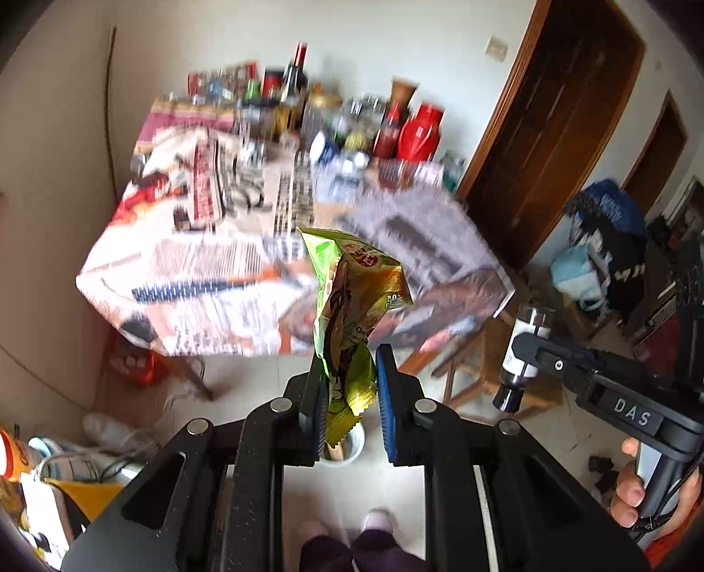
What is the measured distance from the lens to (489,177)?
5.954 feet

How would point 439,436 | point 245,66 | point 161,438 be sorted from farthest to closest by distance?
point 161,438 > point 245,66 > point 439,436

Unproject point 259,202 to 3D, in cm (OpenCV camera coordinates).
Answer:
(-17.2, -15.4, 47.6)

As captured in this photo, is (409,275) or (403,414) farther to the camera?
(409,275)

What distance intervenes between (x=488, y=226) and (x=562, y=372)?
2.136m

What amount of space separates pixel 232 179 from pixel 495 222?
6.348 ft

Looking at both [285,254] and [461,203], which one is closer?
[285,254]

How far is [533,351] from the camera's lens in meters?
0.139

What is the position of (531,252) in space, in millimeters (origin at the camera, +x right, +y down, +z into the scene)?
(1238, -228, 1611)

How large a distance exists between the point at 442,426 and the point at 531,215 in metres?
1.986

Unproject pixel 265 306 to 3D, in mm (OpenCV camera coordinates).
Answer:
(-123, 29, 381)

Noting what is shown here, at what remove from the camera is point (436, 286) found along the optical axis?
0.428m

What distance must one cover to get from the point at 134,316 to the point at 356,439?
2.400 ft

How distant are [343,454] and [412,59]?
1.360 metres

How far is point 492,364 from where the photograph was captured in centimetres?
69.1

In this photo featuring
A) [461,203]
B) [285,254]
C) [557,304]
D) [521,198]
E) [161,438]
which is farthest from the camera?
[521,198]

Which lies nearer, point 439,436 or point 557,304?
point 439,436

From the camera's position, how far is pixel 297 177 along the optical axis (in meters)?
0.560

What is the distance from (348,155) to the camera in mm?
651

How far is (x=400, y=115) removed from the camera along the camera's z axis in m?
0.634

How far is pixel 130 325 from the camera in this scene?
14.76 inches

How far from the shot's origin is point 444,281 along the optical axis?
1.440 ft

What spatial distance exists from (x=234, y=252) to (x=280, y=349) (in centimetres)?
20.3
